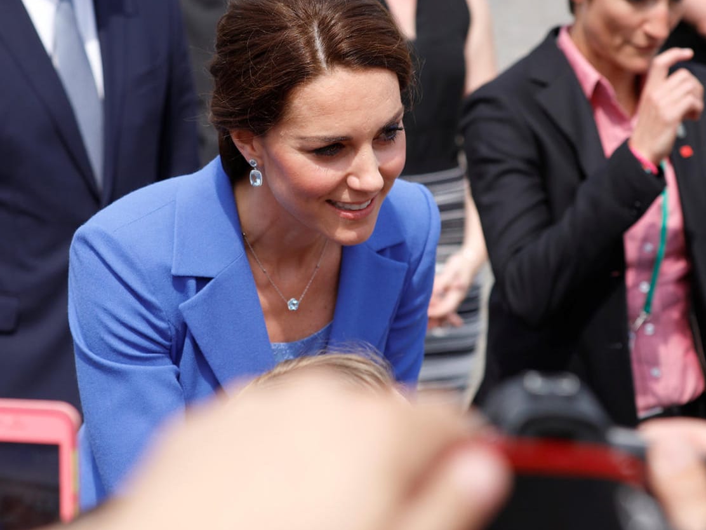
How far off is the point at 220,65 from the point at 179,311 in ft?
1.80

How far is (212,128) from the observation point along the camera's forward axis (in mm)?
8459

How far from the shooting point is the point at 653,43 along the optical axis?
5.90 m

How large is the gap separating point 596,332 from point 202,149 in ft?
10.6

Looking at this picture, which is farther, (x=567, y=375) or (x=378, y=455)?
(x=567, y=375)

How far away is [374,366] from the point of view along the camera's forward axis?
3664 millimetres

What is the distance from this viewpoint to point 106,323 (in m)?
4.29

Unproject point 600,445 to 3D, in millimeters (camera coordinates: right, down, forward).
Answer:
(153, 112, 1669)

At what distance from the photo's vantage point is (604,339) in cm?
560

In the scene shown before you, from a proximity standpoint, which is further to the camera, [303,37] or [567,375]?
[567,375]

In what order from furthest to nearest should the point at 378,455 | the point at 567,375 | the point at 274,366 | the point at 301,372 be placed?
1. the point at 567,375
2. the point at 274,366
3. the point at 301,372
4. the point at 378,455

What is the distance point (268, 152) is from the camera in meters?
4.63

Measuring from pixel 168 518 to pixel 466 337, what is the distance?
592 cm

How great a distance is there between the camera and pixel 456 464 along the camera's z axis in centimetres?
149

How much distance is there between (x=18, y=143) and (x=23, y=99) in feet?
0.29

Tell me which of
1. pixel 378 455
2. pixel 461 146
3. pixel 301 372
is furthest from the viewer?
pixel 461 146

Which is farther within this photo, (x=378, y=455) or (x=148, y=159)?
(x=148, y=159)

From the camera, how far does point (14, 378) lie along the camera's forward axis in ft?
18.8

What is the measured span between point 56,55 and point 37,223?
354mm

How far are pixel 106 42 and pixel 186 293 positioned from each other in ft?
4.78

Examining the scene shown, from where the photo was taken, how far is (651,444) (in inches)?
70.7

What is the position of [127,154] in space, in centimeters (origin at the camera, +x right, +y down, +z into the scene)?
(-48, -24, 581)

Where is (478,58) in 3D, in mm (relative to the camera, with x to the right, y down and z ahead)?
(350, -577, 7537)
